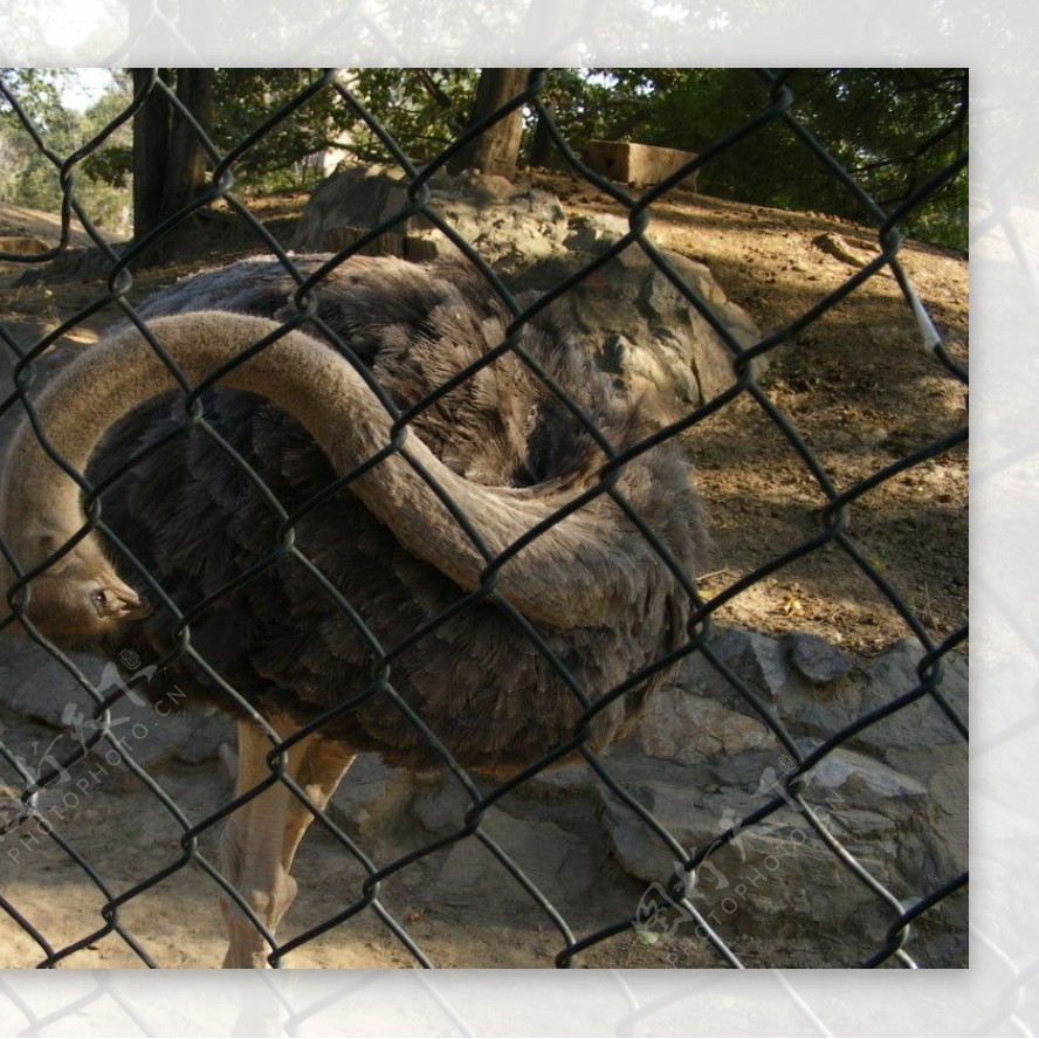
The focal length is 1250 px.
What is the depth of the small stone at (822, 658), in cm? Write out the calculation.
Opposite edges: (787, 633), (841, 679)
True size: about 21.8 cm
Size in pixels = sqrt((841 - 787)^2 + (679 - 633)^2) = 71 px
Distance = focal length * true size / size in pixels = 1250 * 21.8 / 71 = 383.8 cm
